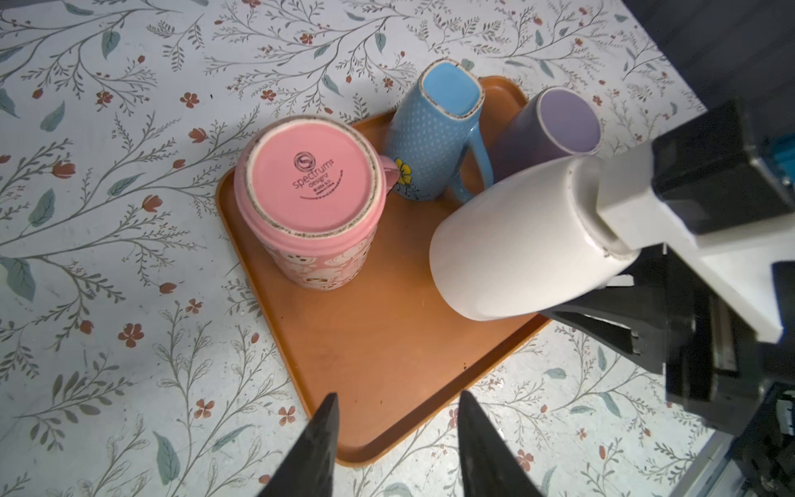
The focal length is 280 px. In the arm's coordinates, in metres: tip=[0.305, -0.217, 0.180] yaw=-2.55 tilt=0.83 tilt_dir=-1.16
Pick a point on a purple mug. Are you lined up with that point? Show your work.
Purple mug: pixel (555, 124)
Going straight down, the gripper lands at: (359, 376)
Gap right in the image ≈ 0.165 m
Gap up in the image ≈ 0.202 m
Image right, in the arm's axes = (cos(yaw), sin(yaw)) = (cos(-2.55), sin(-2.55)) = (-0.830, -0.558)
Image up, in the arm's axes = (-sin(yaw), cos(yaw)) = (0.558, -0.830)
Move = gap right × image right + gap up × image up = 0.165 × (-0.830, -0.558) + 0.202 × (0.558, -0.830) = (-0.024, -0.260) m
Goal = tip + move = (0.305, -0.217) + (-0.024, -0.260) = (0.281, -0.477) m
Distance to move = √((-0.024)² + (-0.260)²) = 0.261 m
Lined up (within 0.02 m)? 0.261 ≥ 0.02, so no
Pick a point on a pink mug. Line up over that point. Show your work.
Pink mug: pixel (309, 194)
Going straight down, the gripper lands at: (359, 376)
Gap right in the image ≈ -0.041 m
Gap up in the image ≈ 0.097 m
Image right, in the arm's axes = (cos(yaw), sin(yaw)) = (cos(-2.55), sin(-2.55)) = (-0.830, -0.558)
Image up, in the arm's axes = (-sin(yaw), cos(yaw)) = (0.558, -0.830)
Move = gap right × image right + gap up × image up = -0.041 × (-0.830, -0.558) + 0.097 × (0.558, -0.830) = (0.088, -0.058) m
Goal = tip + move = (0.305, -0.217) + (0.088, -0.058) = (0.393, -0.275) m
Distance to move = √(0.088² + (-0.058)²) = 0.105 m
Lined up already (within 0.02 m)? 0.105 ≥ 0.02, so no
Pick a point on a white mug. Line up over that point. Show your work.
White mug: pixel (516, 245)
Going straight down, the gripper lands at: (359, 376)
Gap right in the image ≈ 0.065 m
Gap up in the image ≈ 0.065 m
Image right, in the arm's axes = (cos(yaw), sin(yaw)) = (cos(-2.55), sin(-2.55)) = (-0.830, -0.558)
Image up, in the arm's axes = (-sin(yaw), cos(yaw)) = (0.558, -0.830)
Move = gap right × image right + gap up × image up = 0.065 × (-0.830, -0.558) + 0.065 × (0.558, -0.830) = (-0.018, -0.090) m
Goal = tip + move = (0.305, -0.217) + (-0.018, -0.090) = (0.287, -0.307) m
Distance to move = √((-0.018)² + (-0.090)²) = 0.092 m
Lined up already (within 0.02 m)? 0.092 ≥ 0.02, so no
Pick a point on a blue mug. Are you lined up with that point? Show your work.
Blue mug: pixel (434, 138)
Going straight down, the gripper lands at: (359, 376)
Gap right in the image ≈ 0.047 m
Gap up in the image ≈ 0.170 m
Image right, in the arm's axes = (cos(yaw), sin(yaw)) = (cos(-2.55), sin(-2.55)) = (-0.830, -0.558)
Image up, in the arm's axes = (-sin(yaw), cos(yaw)) = (0.558, -0.830)
Move = gap right × image right + gap up × image up = 0.047 × (-0.830, -0.558) + 0.170 × (0.558, -0.830) = (0.056, -0.167) m
Goal = tip + move = (0.305, -0.217) + (0.056, -0.167) = (0.361, -0.384) m
Distance to move = √(0.056² + (-0.167)²) = 0.176 m
Lined up (within 0.02 m)? 0.176 ≥ 0.02, so no
